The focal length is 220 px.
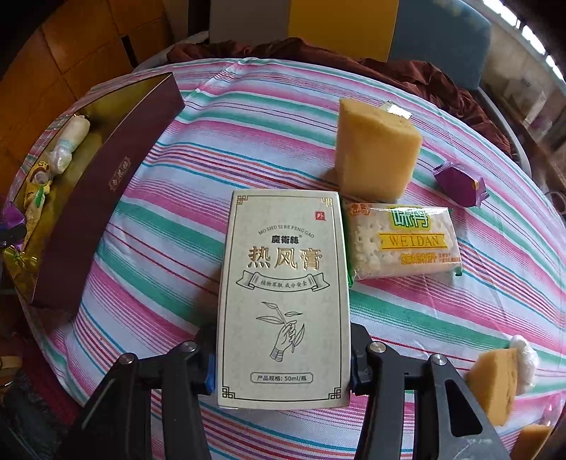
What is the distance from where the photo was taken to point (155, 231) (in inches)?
5.75

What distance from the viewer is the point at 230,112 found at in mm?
200

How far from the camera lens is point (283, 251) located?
0.092 meters

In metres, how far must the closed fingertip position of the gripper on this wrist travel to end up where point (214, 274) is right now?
0.048

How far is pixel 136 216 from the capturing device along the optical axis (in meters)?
0.151

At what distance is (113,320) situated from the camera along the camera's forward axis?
0.119 m

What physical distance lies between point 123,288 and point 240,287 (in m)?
0.111

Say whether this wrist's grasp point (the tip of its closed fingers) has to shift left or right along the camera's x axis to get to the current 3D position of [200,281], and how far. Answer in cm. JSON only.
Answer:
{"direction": "left", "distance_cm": 5.4}

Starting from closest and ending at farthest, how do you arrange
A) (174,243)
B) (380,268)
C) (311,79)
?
(380,268) < (174,243) < (311,79)

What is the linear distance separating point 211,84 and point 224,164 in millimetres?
190

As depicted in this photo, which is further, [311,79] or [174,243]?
[311,79]

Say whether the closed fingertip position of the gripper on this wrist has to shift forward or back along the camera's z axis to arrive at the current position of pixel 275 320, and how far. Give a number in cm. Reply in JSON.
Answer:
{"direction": "back", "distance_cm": 4.8}

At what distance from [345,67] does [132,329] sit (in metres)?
0.441

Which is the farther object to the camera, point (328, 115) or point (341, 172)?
point (328, 115)

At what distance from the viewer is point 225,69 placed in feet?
0.843

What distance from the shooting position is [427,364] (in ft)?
0.209

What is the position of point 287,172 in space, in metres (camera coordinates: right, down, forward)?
(0.004, -0.060, 0.167)

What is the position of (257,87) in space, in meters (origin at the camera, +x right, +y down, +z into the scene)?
(-0.031, -0.206, 0.224)

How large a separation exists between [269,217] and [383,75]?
1.215 ft

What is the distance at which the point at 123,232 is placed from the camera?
14.7 cm

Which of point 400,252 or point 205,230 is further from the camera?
point 205,230

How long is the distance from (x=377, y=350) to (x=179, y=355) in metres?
0.078

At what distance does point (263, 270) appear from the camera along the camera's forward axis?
0.089m

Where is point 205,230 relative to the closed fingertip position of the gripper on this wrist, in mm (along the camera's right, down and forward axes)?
(-55, -48, 17)

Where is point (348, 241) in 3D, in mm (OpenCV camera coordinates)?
(41, -4, 131)

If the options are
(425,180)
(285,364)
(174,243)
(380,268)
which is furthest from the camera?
(425,180)

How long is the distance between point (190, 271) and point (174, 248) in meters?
0.022
